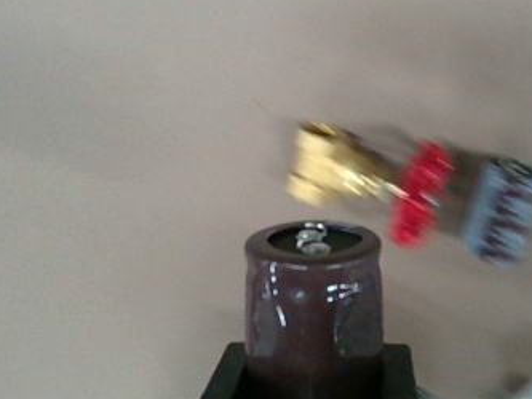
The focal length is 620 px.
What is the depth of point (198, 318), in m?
0.36
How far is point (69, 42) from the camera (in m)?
0.31
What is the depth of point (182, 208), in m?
0.34
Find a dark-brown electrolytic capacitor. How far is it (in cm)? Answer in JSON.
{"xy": [312, 364], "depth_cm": 12.6}
